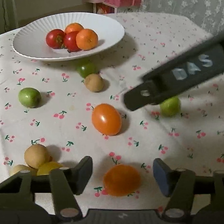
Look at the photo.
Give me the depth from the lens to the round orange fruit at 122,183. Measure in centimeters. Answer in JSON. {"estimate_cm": 15.4}
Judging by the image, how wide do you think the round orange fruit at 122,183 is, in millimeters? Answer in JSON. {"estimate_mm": 37}
